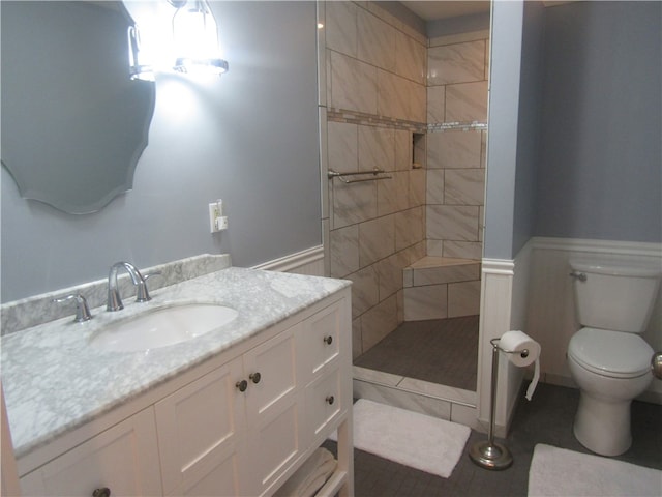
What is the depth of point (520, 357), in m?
1.990
